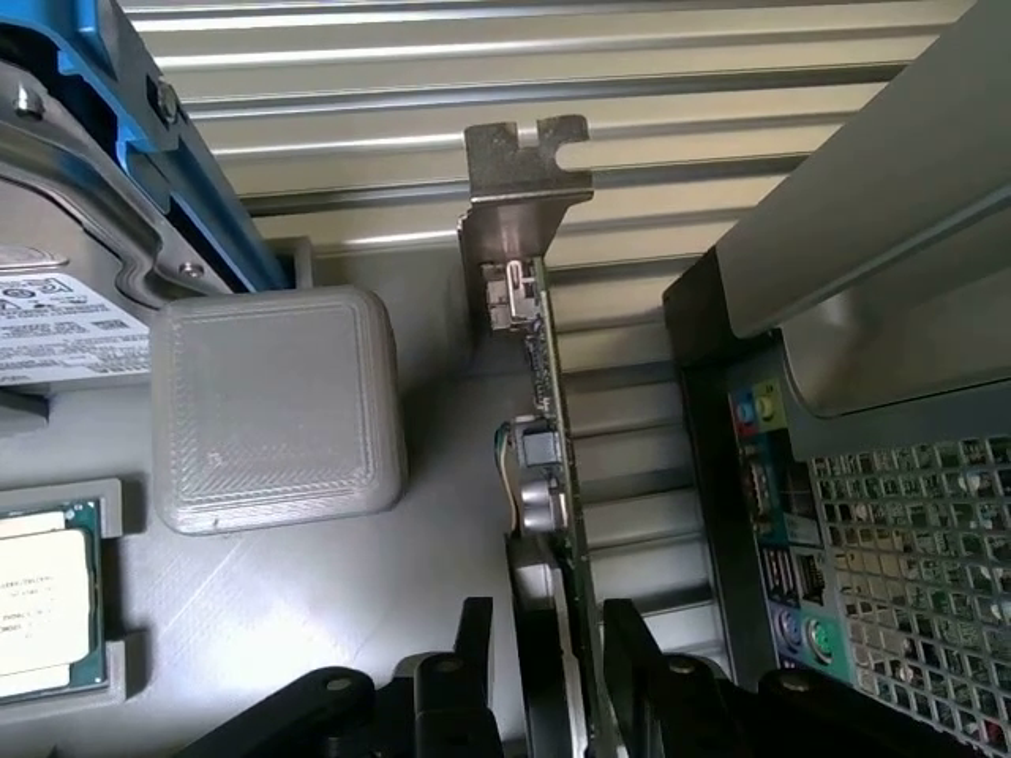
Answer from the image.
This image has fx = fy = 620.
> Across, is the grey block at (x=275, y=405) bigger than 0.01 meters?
Yes
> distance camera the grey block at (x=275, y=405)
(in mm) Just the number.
71
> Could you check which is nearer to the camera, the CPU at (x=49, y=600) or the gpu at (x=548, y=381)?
gpu
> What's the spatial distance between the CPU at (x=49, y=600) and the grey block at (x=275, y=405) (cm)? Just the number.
16.1
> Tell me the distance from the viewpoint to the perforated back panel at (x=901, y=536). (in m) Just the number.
0.145
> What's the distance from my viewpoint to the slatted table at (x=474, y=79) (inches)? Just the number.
9.7
